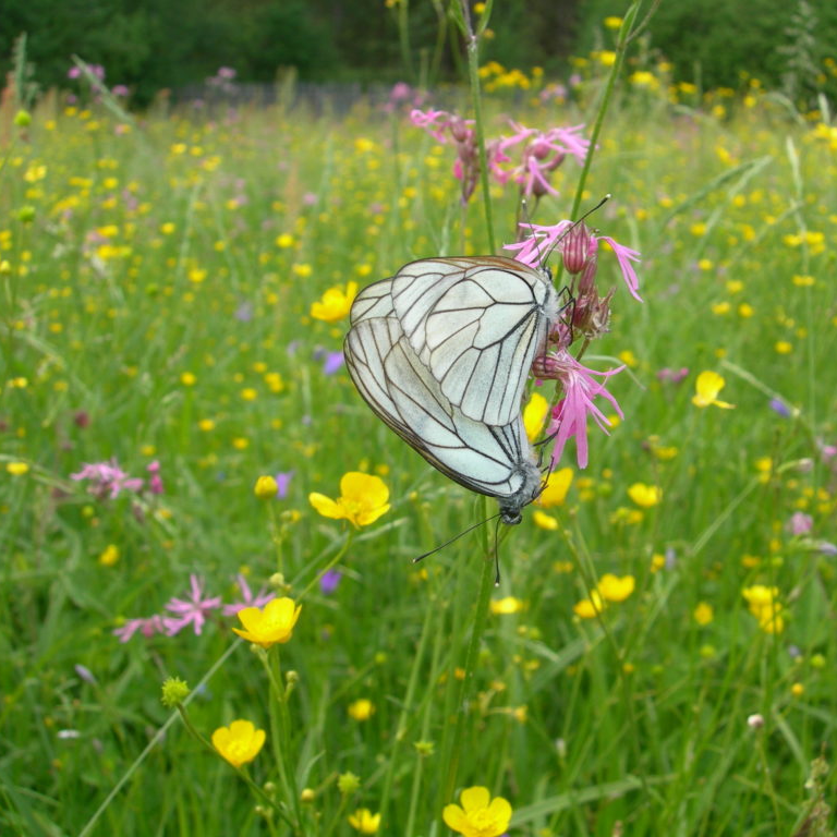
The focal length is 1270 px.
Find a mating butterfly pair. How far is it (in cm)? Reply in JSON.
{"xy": [457, 367], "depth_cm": 22.9}
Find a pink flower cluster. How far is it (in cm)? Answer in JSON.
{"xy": [577, 326], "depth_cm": 23.4}
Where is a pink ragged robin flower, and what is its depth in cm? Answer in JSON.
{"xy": [577, 251], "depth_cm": 23.6}
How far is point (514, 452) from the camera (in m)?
0.23
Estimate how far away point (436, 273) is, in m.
0.23
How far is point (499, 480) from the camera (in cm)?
22.2
